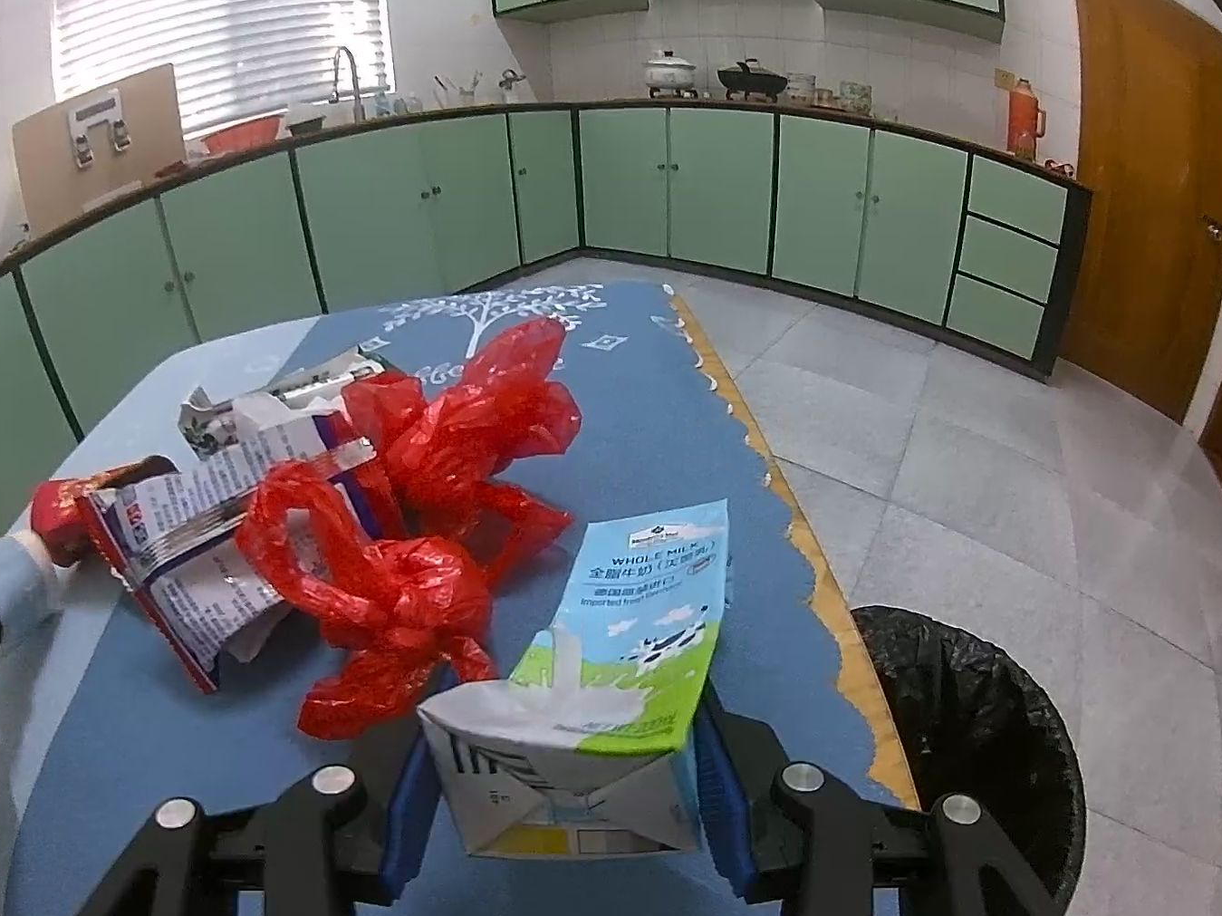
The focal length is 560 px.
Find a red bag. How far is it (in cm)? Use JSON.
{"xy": [503, 412], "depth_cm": 20.1}
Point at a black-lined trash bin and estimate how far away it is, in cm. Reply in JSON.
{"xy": [981, 732], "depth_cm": 37.7}
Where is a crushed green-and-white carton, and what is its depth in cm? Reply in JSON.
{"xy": [563, 760], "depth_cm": 8.6}
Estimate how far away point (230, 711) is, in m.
0.17
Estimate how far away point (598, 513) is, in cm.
24.3
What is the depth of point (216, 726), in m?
0.17
